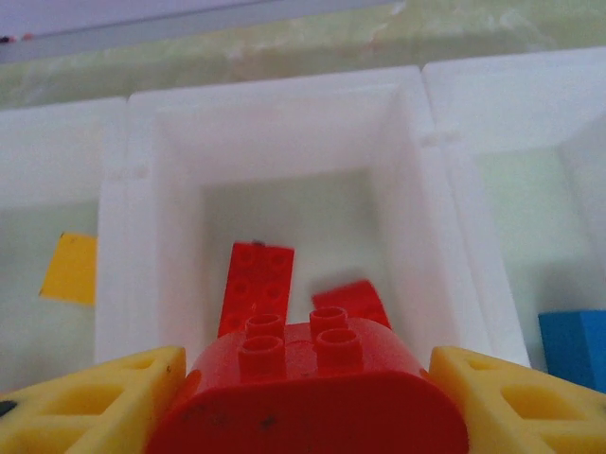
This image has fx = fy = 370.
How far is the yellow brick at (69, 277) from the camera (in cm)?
17.2
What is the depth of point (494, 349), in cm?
12.3
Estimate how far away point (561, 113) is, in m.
0.188
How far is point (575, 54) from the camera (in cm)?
15.6
